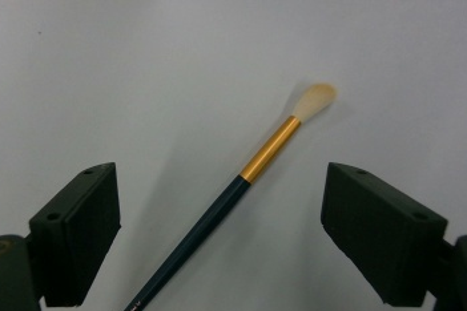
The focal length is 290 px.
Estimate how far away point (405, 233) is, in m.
0.065
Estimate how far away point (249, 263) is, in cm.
13.5
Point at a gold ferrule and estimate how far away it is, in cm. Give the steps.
Location: (260, 162)
Edges: (246, 178), (296, 118)
Size in the image = sqrt((296 - 246)**2 + (178 - 118)**2) = 78 px
Real size ~ 3.7 cm
Depth = focal length * real size / size in the image = 290 * 3.7 / 78 = 13.8 cm
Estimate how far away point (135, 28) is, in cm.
14.2
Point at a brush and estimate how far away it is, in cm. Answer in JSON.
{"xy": [318, 96], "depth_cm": 13.5}
